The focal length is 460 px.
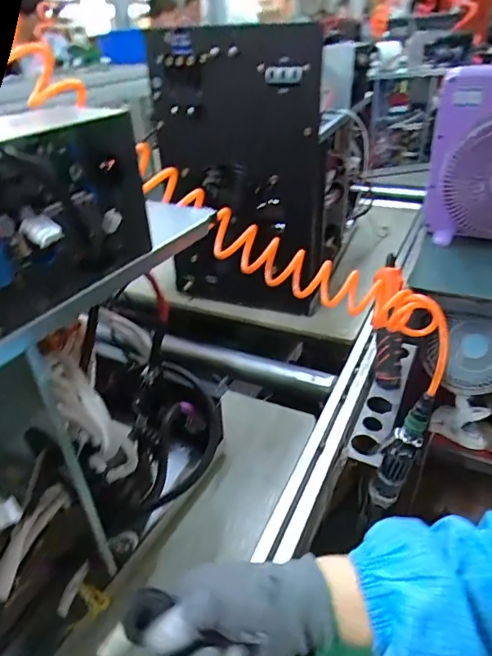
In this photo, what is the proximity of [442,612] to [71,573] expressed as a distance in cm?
33.6

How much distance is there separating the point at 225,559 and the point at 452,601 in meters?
0.266

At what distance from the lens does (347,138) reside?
0.847 metres

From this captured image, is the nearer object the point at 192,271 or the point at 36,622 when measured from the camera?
the point at 36,622

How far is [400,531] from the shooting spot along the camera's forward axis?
1.165 ft

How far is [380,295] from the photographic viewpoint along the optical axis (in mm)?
612

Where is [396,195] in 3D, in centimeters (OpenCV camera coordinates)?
(46.0, -40.5, 139.5)

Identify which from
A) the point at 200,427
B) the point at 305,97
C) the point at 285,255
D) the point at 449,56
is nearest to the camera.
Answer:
the point at 200,427

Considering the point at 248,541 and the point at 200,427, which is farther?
the point at 200,427

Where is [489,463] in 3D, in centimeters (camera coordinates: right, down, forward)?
(56.1, 31.1, 105.2)

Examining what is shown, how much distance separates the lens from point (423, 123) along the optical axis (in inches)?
55.88

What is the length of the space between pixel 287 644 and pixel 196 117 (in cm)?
68.8

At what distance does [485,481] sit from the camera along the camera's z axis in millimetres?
1082

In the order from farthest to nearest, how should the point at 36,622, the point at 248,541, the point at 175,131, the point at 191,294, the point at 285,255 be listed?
1. the point at 191,294
2. the point at 285,255
3. the point at 175,131
4. the point at 248,541
5. the point at 36,622

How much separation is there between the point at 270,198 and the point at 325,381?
311 millimetres

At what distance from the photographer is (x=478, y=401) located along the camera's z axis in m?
1.062

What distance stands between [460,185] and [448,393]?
48.1 centimetres

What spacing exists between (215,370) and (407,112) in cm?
109.7

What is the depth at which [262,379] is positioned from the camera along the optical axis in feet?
2.590

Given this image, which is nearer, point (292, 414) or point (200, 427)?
point (200, 427)

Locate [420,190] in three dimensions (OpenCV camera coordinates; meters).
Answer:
(0.534, -0.422, 1.400)

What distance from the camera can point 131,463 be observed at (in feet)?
1.247

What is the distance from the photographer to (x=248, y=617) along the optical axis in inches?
12.46
